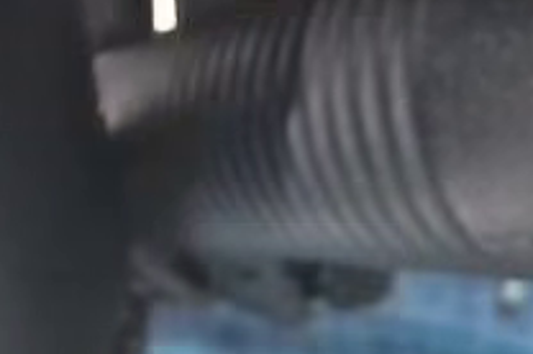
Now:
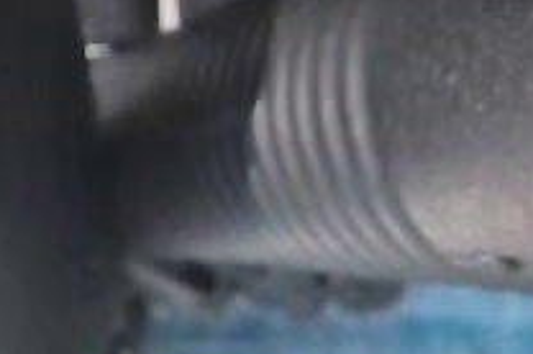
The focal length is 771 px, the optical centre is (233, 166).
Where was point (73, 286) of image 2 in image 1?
on the gripper
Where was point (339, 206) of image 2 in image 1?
moved
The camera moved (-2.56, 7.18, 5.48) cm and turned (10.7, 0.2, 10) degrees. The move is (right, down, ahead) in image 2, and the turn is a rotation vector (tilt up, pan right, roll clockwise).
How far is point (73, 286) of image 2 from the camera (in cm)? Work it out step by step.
Match in image 1: it moves with the camera, so can't triangulate
Depth ≈ 7.5 cm
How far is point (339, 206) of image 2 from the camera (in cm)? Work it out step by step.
Match in image 1: it moved, so can't triangulate
Depth ≈ 6.6 cm
